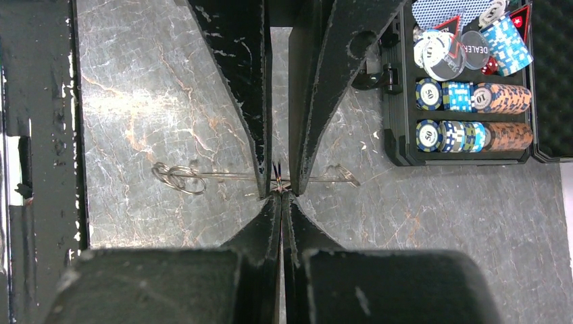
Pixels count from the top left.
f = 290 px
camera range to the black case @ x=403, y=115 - 35 centimeters
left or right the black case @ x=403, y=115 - Right
